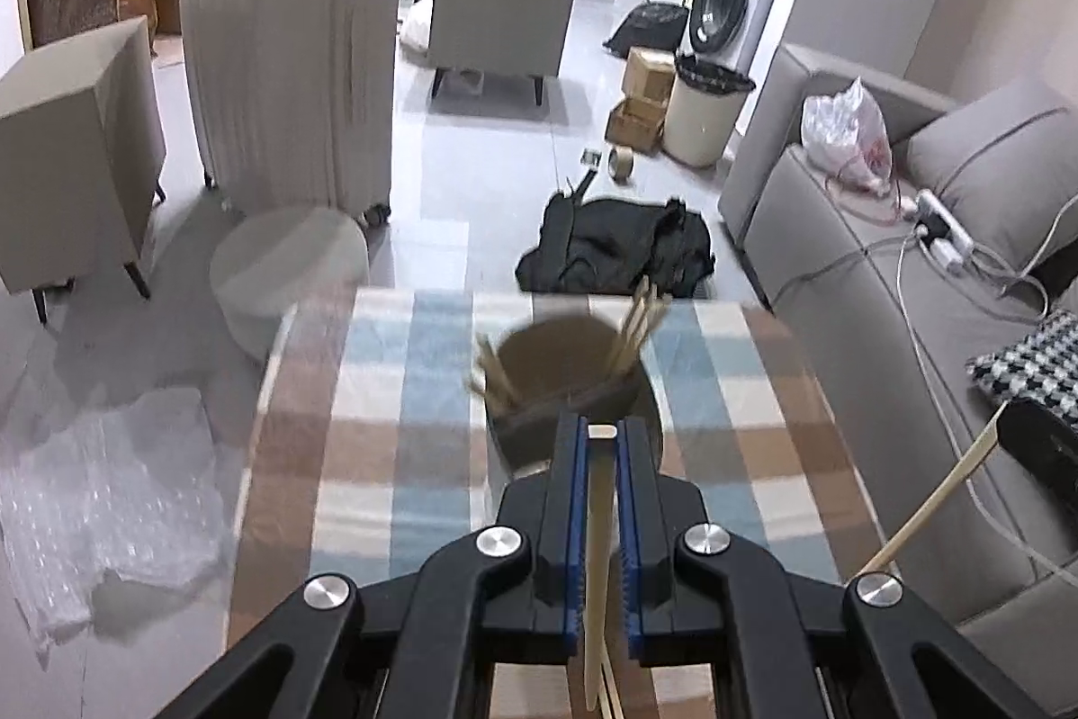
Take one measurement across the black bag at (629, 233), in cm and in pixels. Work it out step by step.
True size ≈ 36.0 cm
Opposite edges: (541, 231), (709, 236)
Apparent size = √((709 - 541)² + (236 - 231)²) = 168 px
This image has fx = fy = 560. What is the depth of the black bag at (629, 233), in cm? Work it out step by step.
Depth = focal length · true size / apparent size = 560 · 36.0 / 168 = 120.0 cm
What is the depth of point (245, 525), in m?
0.347
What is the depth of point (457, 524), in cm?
40.2
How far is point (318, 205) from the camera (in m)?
0.889
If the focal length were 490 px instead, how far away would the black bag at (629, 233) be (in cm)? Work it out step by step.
Depth = focal length · true size / apparent size = 490 · 36.0 / 168 = 105.0 cm
